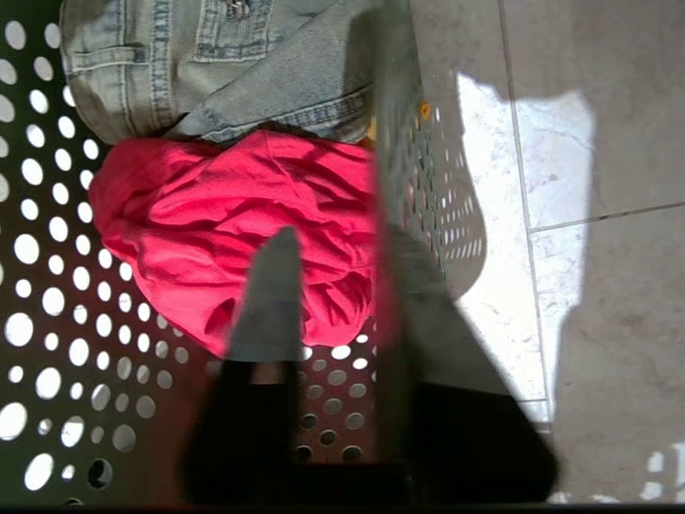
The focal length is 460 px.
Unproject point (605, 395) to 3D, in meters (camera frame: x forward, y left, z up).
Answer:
(0.460, -0.250, -0.132)

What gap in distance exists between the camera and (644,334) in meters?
0.431

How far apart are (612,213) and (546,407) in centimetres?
20.4

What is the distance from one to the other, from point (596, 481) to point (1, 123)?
1.957 feet

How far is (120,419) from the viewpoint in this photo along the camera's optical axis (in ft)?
0.771

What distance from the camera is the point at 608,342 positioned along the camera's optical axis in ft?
1.438

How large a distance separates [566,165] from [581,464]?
0.319m

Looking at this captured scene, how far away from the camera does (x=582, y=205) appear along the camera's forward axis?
387mm

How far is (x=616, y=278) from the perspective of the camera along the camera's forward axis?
1.352 ft

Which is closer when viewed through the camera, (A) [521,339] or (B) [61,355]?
(B) [61,355]

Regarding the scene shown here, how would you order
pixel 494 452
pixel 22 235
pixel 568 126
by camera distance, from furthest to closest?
pixel 568 126, pixel 22 235, pixel 494 452

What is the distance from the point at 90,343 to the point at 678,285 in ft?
1.484

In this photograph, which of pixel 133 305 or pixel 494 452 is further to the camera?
pixel 133 305

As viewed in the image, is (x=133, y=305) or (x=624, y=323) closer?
(x=133, y=305)

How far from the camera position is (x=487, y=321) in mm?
452

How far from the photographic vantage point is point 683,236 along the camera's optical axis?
397mm

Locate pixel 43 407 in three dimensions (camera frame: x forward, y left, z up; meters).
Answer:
(0.193, 0.134, -0.067)

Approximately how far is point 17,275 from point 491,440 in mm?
205

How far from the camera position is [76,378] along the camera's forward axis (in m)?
0.211

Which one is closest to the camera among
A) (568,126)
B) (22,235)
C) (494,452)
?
(494,452)

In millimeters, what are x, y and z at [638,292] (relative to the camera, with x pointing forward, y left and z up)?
(416, -253, -30)

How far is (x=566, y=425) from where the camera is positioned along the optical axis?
479mm

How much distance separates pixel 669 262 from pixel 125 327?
42.4 cm
